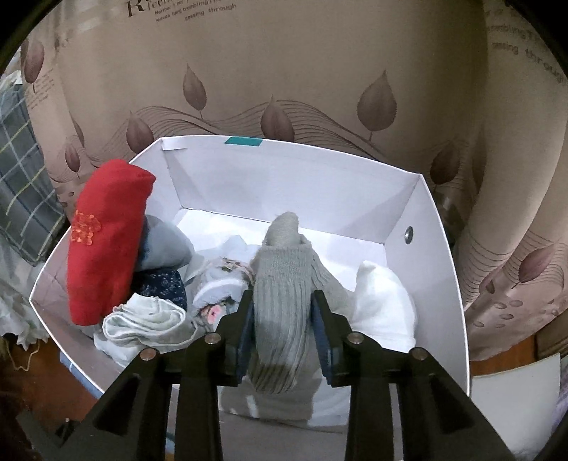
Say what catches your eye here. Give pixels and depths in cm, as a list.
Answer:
- white cardboard box (440,283): 12.3 cm
- grey ribbed knit garment (280,305): 10.3 cm

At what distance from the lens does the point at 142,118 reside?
315 mm

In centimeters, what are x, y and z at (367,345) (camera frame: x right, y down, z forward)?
(3.1, 3.9, 7.0)

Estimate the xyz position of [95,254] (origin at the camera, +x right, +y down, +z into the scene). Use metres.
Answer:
(-0.128, 0.009, 0.109)

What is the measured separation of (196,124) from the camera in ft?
1.139

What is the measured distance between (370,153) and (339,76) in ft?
0.424

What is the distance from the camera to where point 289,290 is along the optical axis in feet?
0.348

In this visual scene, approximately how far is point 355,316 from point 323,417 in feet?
0.300

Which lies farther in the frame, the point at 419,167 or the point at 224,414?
the point at 419,167

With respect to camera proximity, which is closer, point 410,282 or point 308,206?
point 410,282

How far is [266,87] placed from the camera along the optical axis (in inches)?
10.19

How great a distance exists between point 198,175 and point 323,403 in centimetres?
26.5

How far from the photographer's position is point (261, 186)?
237 mm

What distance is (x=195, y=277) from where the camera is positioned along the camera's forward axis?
0.683 feet

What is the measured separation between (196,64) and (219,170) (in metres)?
0.206

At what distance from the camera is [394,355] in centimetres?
6.8

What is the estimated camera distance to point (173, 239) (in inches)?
7.97

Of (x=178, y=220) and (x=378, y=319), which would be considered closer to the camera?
(x=378, y=319)
